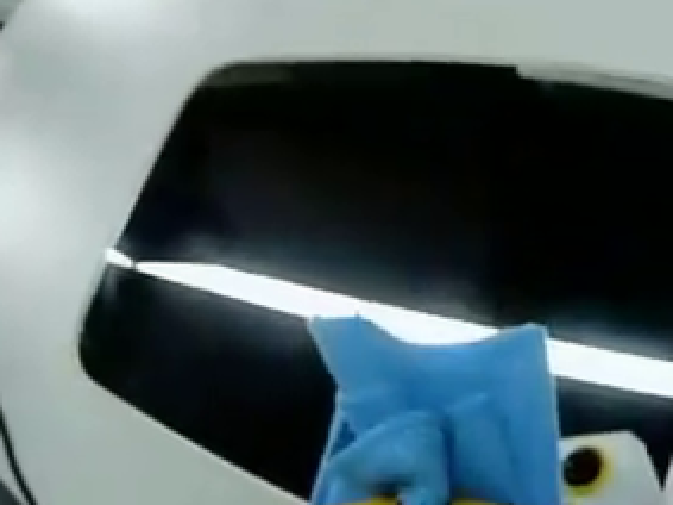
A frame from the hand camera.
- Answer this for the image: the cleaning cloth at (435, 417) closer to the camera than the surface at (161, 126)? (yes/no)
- Yes
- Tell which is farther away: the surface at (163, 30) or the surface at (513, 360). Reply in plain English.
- The surface at (163, 30), by depth.
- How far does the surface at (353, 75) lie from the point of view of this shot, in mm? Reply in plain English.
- Somewhere near 203 mm.
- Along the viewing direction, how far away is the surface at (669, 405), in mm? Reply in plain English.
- Maybe 108 mm.
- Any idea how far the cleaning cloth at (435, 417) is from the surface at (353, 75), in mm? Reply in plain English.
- I'd say 145 mm.
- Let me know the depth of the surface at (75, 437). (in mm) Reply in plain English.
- The camera is 202 mm from the surface at (75, 437).
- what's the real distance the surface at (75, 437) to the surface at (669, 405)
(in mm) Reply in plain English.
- It comes to 228 mm.
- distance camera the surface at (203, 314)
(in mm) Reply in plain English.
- It's roughly 188 mm from the lens.
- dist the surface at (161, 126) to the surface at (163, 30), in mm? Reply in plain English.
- My estimate is 96 mm.
